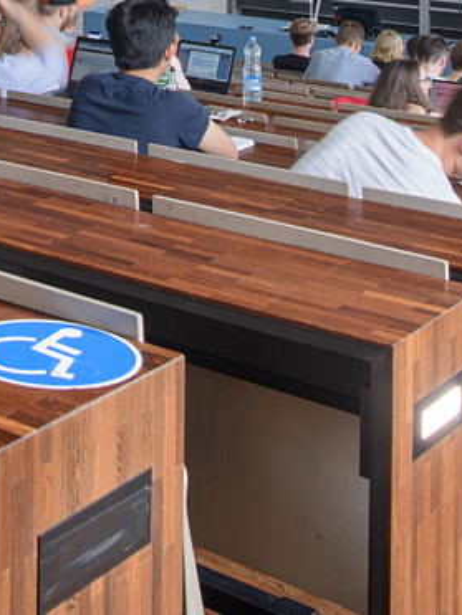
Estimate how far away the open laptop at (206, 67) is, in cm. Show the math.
Edges: (178, 58), (235, 58)
Real size ≈ 23.4 cm
Size in pixels = 235 − 178 = 57 px
Focal length ≈ 1200 px
Depth = focal length × real size / size in pixels = 1200 × 23.4 / 57 = 492.6 cm
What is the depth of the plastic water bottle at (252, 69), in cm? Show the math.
Edges: (252, 36), (252, 102)
Real size ≈ 26.2 cm
Size in pixels = 102 − 36 = 66 px
Depth = focal length × real size / size in pixels = 1200 × 26.2 / 66 = 476.4 cm
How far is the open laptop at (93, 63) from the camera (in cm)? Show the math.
Edges: (106, 39), (67, 96)
Real size ≈ 26.8 cm
Size in pixels = √((106 − 67)² + (96 − 39)²) = 69 px
Depth = focal length × real size / size in pixels = 1200 × 26.8 / 69 = 466.1 cm
